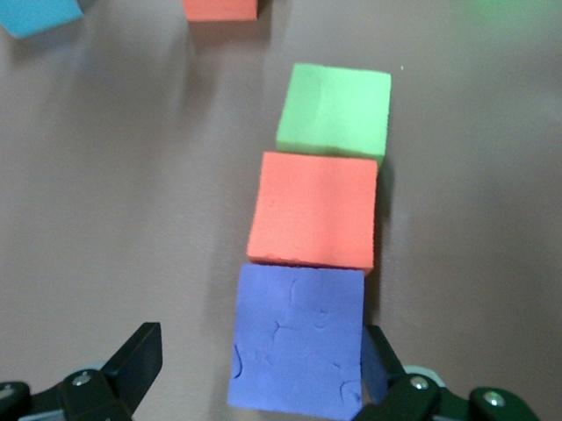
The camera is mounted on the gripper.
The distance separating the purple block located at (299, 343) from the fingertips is 1 inch.
